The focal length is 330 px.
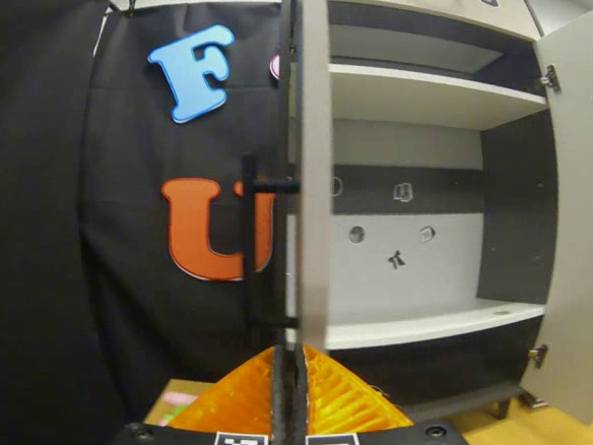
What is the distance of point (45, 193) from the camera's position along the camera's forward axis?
1.906ft

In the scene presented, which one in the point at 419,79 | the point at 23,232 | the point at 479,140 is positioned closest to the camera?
the point at 419,79

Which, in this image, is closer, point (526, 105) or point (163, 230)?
point (526, 105)

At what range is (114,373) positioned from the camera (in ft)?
2.55

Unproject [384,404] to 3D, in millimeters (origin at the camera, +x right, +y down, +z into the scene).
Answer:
(29, 70, 91)

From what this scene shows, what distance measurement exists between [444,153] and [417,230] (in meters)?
0.21

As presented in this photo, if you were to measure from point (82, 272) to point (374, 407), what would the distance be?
34.09 inches

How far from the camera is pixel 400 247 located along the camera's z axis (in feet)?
2.24

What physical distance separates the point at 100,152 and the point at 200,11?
0.58 meters

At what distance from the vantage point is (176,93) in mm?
769

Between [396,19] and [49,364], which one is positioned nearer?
[396,19]

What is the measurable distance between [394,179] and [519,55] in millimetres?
414

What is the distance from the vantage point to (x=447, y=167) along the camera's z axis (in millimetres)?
668

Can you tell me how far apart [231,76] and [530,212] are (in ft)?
2.67

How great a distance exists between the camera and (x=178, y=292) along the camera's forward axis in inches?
30.97

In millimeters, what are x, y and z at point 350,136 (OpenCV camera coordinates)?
(115, -205, 656)

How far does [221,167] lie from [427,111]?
1.670ft

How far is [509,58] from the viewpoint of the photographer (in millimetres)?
482

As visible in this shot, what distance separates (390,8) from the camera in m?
0.38

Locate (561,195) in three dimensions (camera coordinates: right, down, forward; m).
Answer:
(0.447, -0.044, 0.414)

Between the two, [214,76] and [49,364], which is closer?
[49,364]

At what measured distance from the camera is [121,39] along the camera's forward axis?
2.357 ft

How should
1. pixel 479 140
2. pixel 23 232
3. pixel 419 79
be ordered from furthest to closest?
pixel 479 140
pixel 23 232
pixel 419 79
